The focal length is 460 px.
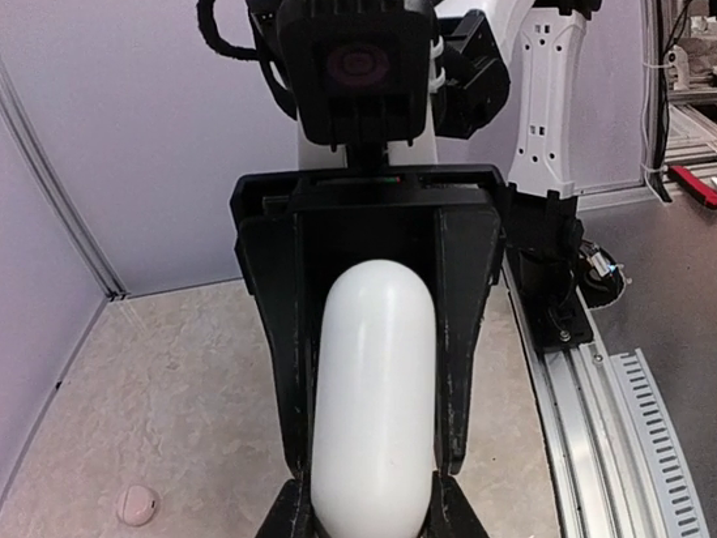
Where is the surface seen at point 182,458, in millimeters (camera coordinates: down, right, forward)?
(222, -206, 483)

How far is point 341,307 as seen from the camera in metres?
0.09

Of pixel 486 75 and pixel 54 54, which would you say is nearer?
pixel 486 75

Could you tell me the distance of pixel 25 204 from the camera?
2.174ft

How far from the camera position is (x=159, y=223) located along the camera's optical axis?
0.77 meters

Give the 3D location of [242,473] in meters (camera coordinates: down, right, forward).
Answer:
(0.219, -0.125, 0.451)

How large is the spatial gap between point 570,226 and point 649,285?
0.17m

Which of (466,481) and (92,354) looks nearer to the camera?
(466,481)

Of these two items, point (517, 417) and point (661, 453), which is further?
point (517, 417)

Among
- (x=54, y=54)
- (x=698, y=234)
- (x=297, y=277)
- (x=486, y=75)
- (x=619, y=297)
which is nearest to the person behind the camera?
(x=297, y=277)

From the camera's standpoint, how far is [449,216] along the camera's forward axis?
142mm

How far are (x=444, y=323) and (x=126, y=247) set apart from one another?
83.6 centimetres

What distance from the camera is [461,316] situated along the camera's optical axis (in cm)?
12.5

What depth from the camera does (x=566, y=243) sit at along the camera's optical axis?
457 millimetres

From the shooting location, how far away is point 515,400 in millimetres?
442

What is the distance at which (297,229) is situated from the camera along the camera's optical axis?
143 millimetres

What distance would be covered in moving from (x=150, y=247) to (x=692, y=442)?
875 millimetres

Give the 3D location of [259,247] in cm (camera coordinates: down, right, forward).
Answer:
(-0.7, -3.1, 14.2)

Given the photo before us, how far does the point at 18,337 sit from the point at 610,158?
1.01 m

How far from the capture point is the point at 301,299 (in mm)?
132

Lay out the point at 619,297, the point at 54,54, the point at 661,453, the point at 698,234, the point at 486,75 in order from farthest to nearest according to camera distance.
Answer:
the point at 54,54, the point at 698,234, the point at 619,297, the point at 661,453, the point at 486,75

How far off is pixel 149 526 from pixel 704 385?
60.9 cm

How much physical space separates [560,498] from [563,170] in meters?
0.31
